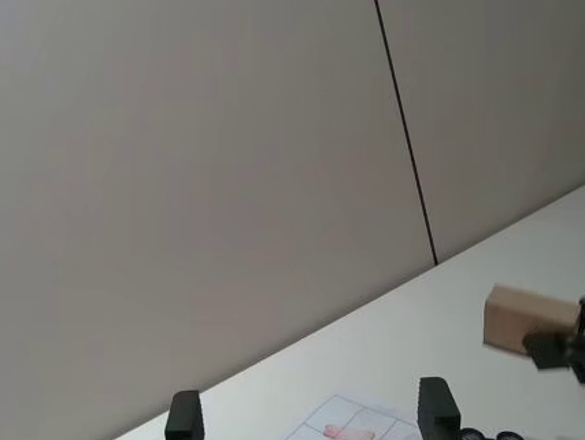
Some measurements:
How far is the spot at column 73, row 218 from where the picture was taken? (in m) Leave out the unit.
0.412

Depth reading at the spot at column 321, row 136? (in m) Leave out the unit.
0.512

Tell me the depth offset from the spot at column 230, row 352 to the spot at column 540, row 232. (in m) Leave out the unit.
0.120

Estimate the camera's range to the spot at column 384, row 359. (in m) Leave out the unit.
0.458

